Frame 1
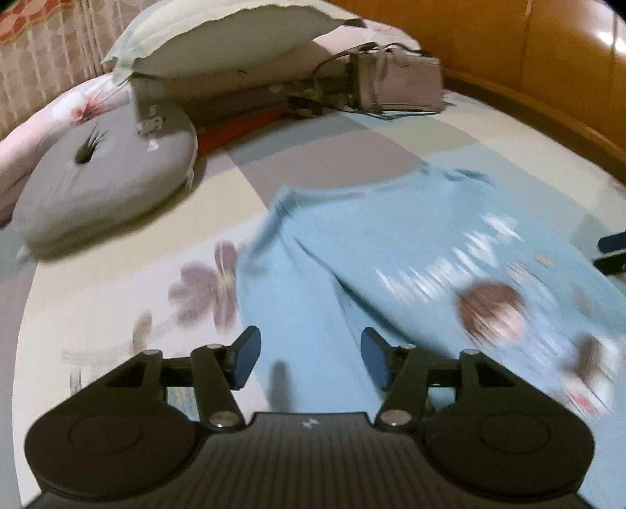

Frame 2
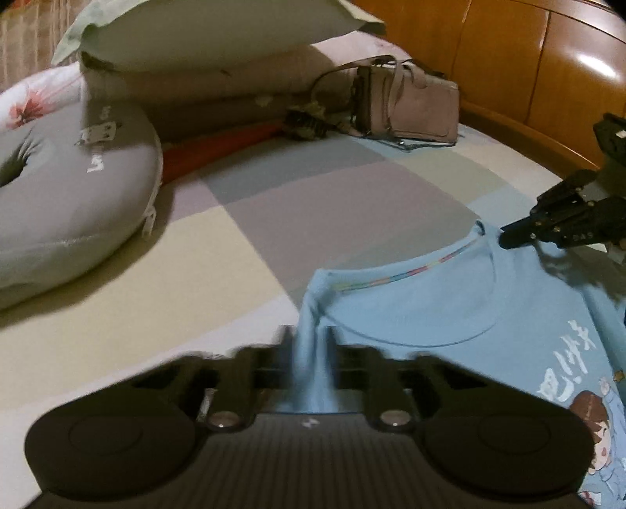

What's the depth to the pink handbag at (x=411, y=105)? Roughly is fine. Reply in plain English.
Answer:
45 cm or so.
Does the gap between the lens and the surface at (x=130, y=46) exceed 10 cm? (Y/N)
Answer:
Y
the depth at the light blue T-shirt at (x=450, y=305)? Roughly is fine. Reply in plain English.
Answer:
It's roughly 18 cm from the lens.
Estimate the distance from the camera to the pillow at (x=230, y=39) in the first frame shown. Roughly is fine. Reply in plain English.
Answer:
Its depth is about 36 cm.
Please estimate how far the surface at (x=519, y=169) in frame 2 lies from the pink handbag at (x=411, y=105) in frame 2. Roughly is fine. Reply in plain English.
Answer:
It's about 26 cm.
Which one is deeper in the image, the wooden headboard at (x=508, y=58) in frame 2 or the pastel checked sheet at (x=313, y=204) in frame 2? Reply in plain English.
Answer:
The wooden headboard is further.
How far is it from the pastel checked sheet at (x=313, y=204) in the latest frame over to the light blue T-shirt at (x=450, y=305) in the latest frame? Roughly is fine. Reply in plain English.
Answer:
Around 16 cm.
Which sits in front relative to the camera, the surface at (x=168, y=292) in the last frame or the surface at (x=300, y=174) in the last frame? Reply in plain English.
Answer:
The surface at (x=168, y=292) in the last frame is in front.
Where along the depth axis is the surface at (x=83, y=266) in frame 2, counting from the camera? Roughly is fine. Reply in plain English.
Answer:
Maybe 17 cm.
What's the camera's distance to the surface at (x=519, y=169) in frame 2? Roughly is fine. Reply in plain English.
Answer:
The camera is 45 cm from the surface at (x=519, y=169) in frame 2.
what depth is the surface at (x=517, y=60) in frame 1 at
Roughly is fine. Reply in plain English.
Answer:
49 cm or so.
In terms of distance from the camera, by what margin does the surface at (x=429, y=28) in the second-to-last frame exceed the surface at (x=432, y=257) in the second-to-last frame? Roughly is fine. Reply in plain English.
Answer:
Around 44 cm deeper.
